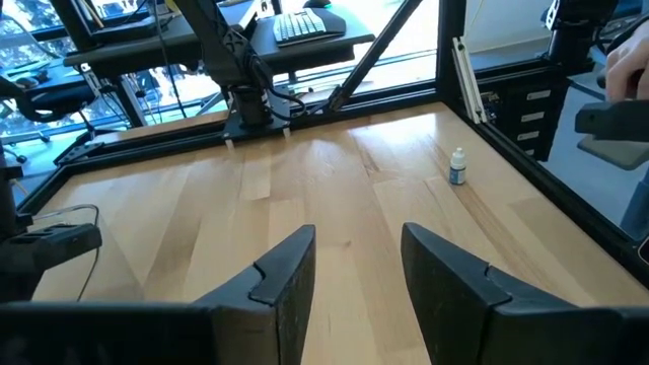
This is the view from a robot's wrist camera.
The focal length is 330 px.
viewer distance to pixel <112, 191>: 54 centimeters.
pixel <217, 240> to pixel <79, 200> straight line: 30 centimeters.
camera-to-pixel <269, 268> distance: 8 centimeters.
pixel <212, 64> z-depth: 52 centimeters.
